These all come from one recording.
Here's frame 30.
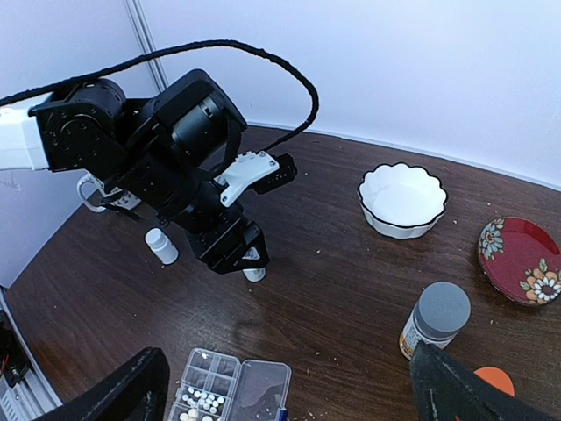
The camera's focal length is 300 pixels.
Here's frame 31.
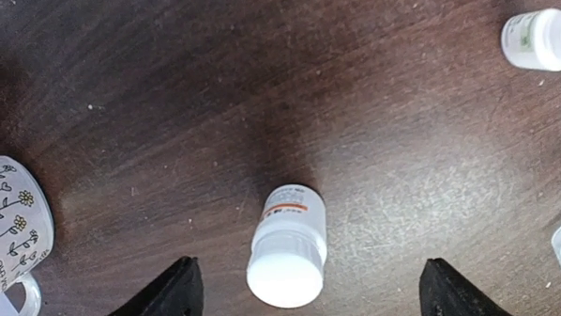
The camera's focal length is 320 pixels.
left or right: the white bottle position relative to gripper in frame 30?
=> Left.
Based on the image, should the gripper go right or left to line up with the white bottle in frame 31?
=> Right.
